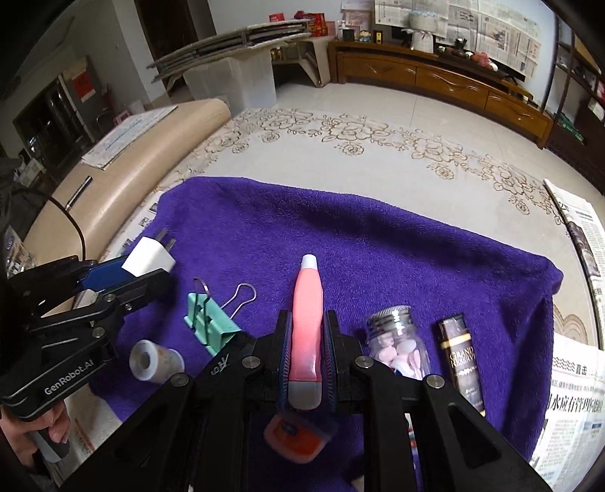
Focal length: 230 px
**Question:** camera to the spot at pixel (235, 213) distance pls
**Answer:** 19.1 cm

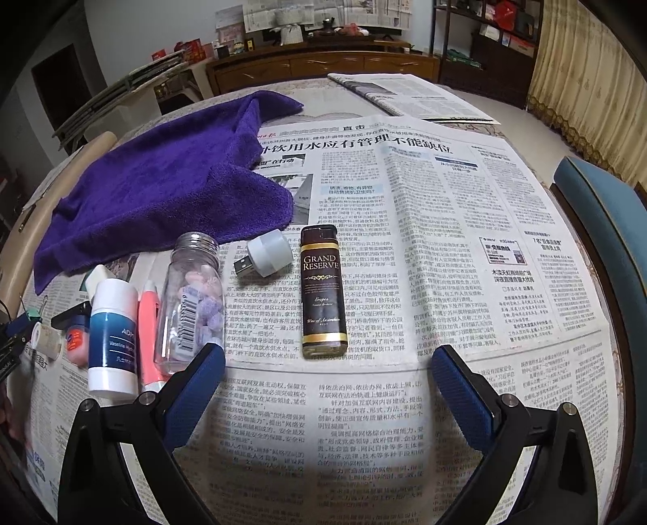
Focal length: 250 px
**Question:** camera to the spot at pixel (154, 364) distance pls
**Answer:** 11.0 cm

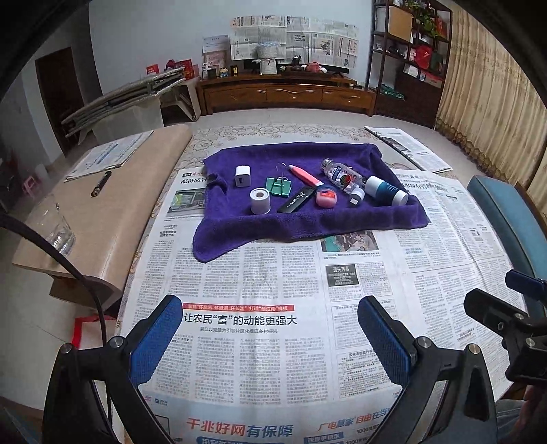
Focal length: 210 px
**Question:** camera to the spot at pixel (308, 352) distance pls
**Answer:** 20.0 cm

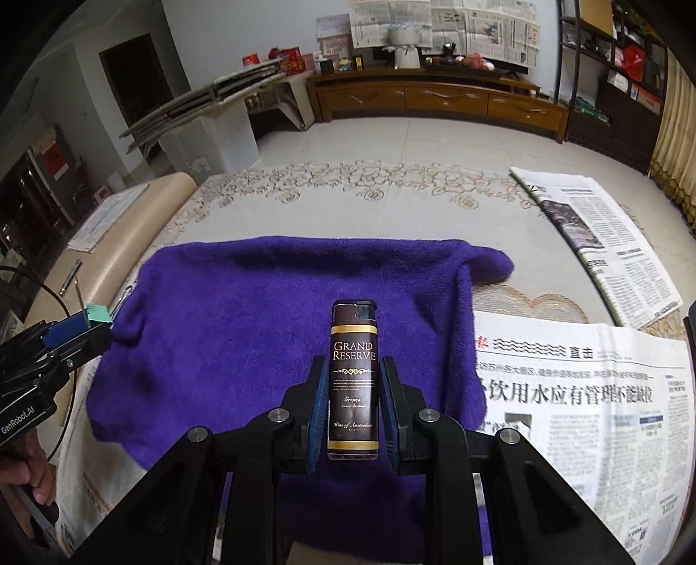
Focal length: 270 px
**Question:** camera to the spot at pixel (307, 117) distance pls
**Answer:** 160.3 cm

